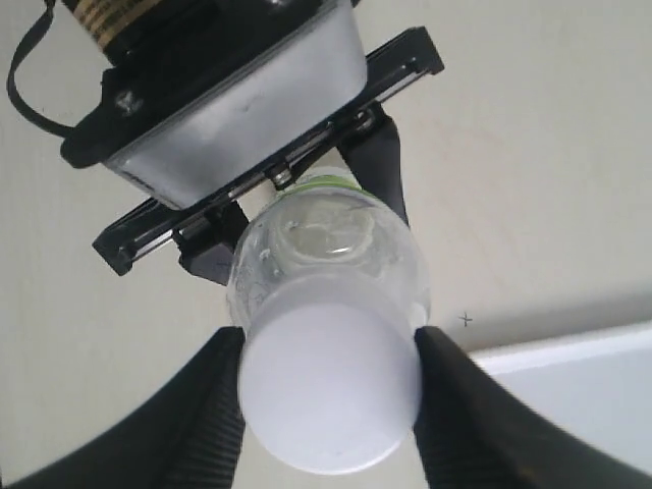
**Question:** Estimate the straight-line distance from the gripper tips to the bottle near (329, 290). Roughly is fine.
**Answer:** Around 1 in, I'd say.

